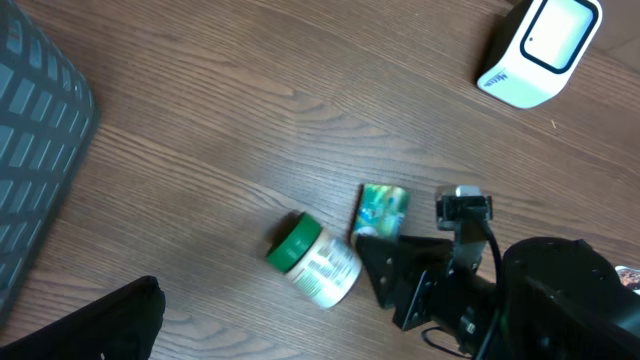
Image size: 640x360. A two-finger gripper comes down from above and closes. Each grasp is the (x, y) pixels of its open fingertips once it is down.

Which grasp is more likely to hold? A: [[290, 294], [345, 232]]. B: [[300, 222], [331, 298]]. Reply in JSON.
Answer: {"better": "A", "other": "finger_hits_object"}

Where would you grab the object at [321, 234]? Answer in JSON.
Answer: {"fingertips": [[286, 291], [344, 231]]}

